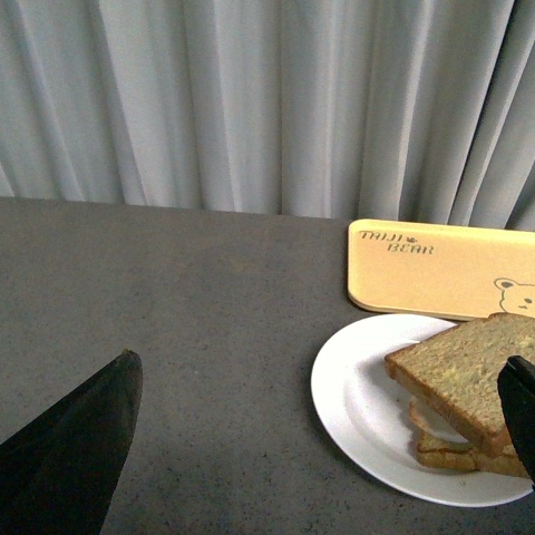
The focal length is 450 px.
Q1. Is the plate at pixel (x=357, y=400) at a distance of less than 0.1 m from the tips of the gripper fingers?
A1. no

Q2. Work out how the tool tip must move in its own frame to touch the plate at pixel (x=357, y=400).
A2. right: 0.063 m, down: 0.226 m, forward: 0.208 m

